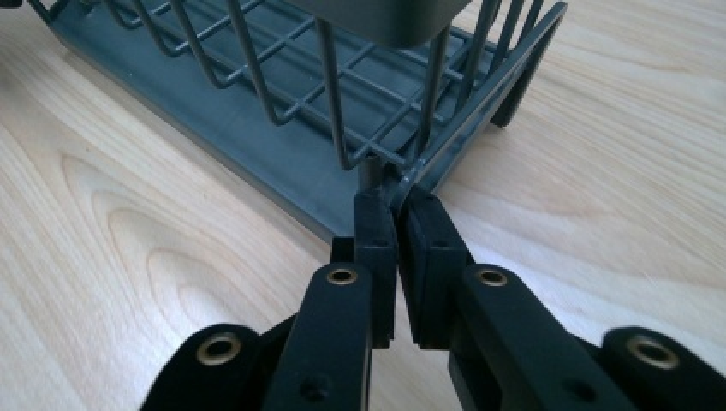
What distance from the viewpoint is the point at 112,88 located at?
7.74 inches

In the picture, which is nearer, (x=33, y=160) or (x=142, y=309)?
(x=142, y=309)

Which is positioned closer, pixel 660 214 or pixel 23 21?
pixel 660 214

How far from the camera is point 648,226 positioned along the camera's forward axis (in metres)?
0.143

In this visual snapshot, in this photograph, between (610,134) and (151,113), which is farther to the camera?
(151,113)

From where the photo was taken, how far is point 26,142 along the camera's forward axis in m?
0.182

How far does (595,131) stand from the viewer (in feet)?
0.544

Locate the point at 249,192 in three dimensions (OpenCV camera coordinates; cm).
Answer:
(-4.9, -0.5, 16.0)

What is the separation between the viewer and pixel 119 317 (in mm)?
138

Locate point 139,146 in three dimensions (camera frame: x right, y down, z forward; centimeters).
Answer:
(-10.6, -2.8, 17.6)

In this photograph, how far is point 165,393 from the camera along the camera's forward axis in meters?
0.048

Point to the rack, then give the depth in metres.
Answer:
(257, 120), 0.163 metres

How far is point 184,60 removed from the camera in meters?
0.185

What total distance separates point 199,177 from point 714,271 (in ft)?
0.675

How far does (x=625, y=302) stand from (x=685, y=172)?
0.067m

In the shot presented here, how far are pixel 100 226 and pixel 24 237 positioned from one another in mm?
33

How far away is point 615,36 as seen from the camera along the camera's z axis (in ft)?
0.636

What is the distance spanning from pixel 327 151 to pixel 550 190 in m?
0.092
